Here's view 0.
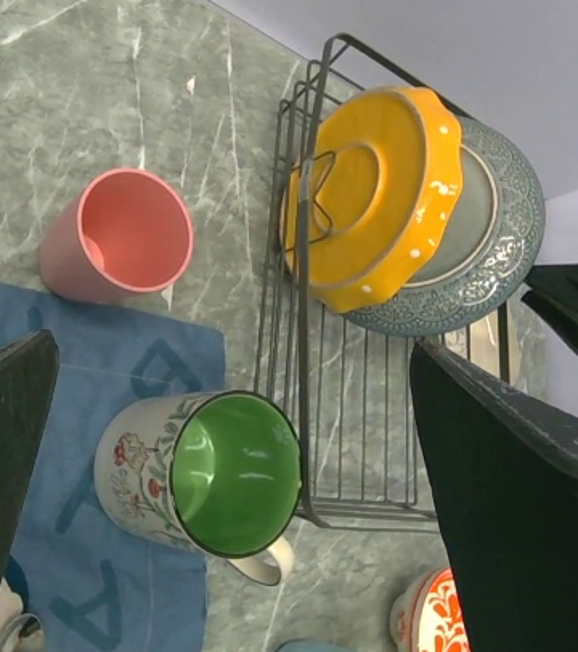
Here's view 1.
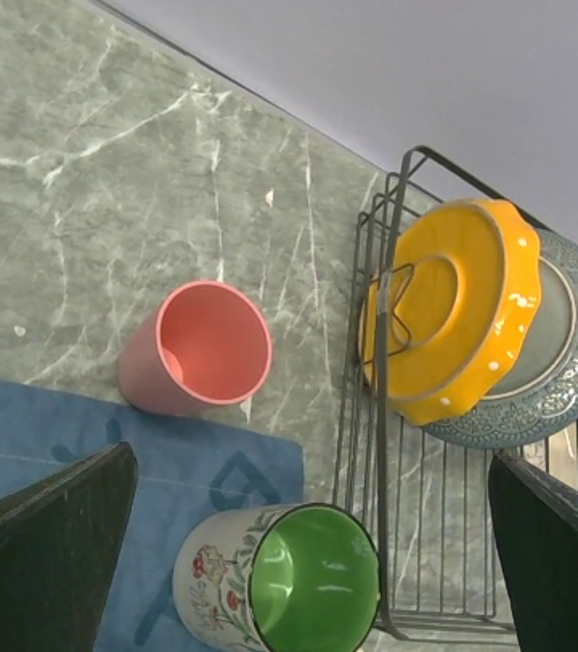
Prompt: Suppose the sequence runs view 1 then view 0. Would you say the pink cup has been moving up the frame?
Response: yes

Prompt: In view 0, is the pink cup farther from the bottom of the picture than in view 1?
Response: yes

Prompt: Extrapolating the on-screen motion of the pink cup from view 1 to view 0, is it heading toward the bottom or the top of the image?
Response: the top

